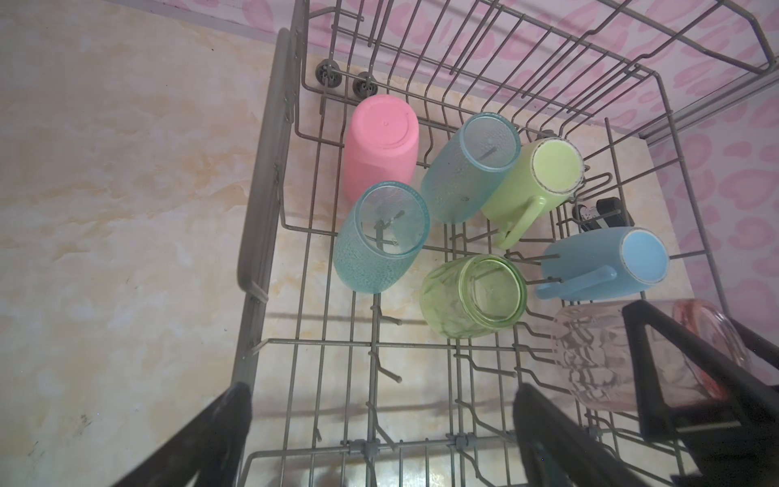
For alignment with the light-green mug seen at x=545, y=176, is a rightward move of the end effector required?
yes
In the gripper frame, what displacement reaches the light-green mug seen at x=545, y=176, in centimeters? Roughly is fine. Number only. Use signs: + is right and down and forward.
17, -2, 21
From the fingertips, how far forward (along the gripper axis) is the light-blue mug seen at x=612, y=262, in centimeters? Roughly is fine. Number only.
18
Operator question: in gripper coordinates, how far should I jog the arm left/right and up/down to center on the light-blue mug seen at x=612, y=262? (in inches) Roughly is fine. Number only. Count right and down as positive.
10, 2
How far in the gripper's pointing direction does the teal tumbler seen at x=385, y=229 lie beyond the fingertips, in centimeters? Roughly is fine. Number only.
12
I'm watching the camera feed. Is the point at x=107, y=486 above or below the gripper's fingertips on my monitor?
below
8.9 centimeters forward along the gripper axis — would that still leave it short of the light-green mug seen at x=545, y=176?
yes
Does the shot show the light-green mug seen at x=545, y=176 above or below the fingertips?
above
